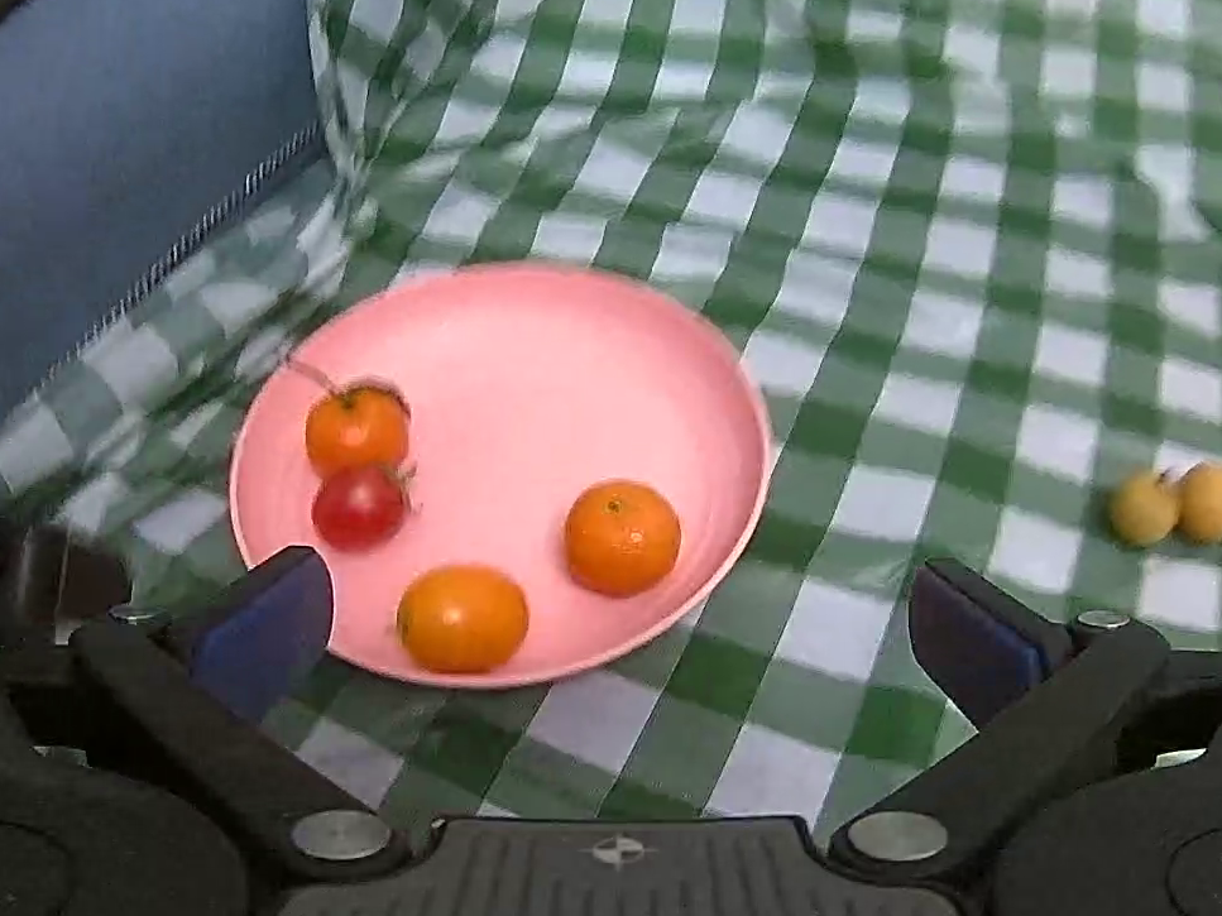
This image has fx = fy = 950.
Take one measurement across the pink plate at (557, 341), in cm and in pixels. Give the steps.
Actual span ≈ 19.7 cm
Edge pixels: (232, 519), (770, 432)
Span in the image = √((770 - 232)² + (519 - 432)²) = 545 px
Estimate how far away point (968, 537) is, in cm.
32.2
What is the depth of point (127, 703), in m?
0.070
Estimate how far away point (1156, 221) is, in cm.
43.6
